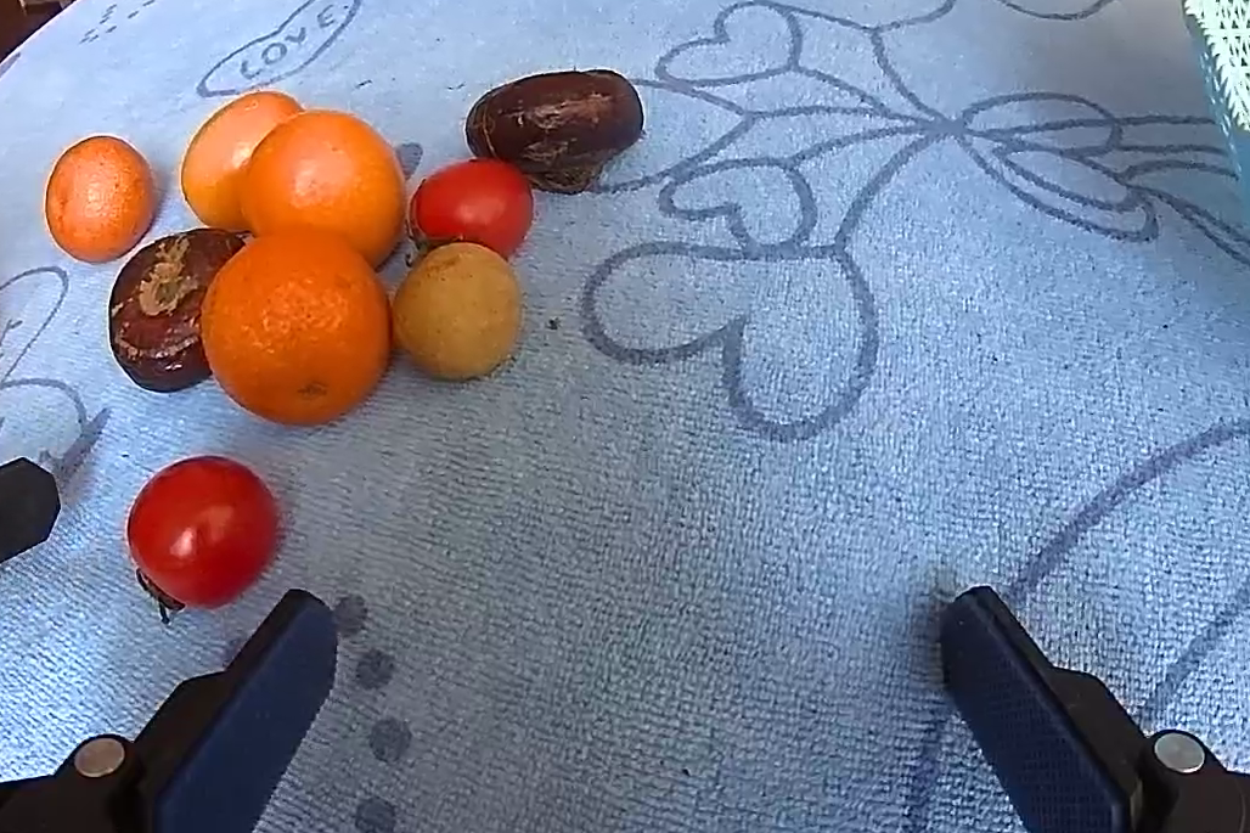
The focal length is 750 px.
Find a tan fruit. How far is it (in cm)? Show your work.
Pixel: (455, 311)
Edges: (455, 243), (455, 380)
Apparent size = 380 − 243 = 137 px
Actual size ≈ 2.6 cm
Distance from the camera = focal length × actual size ÷ apparent size = 750 × 2.6 ÷ 137 = 14.2 cm
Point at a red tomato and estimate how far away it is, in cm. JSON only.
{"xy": [204, 515], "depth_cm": 11.3}
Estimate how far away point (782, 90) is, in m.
0.195
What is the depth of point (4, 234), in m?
0.215
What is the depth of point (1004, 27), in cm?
21.1
